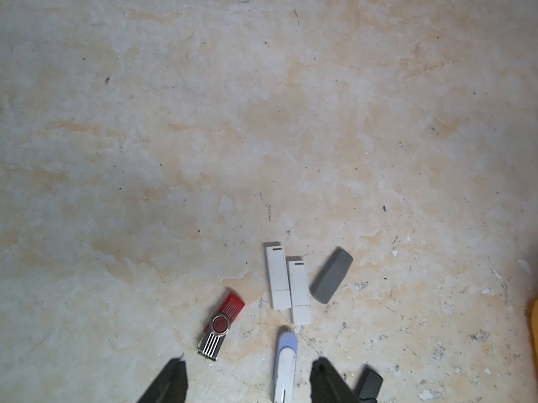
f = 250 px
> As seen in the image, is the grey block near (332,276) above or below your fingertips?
above
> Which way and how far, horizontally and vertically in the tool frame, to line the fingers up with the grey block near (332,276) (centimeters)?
7.6 to the right and 6.3 down
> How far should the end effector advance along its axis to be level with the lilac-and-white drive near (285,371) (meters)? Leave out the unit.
0.080
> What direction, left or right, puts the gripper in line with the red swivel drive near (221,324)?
left
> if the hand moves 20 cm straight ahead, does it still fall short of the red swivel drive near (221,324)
nope
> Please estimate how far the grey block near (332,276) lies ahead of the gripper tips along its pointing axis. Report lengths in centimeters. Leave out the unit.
13.6
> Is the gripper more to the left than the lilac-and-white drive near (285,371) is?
yep
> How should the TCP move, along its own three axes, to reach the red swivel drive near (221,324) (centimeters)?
2.8 to the left, 8.2 down and 9.7 forward
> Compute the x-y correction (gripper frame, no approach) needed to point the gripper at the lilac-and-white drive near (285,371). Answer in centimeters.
2.7 to the right and 11.7 down
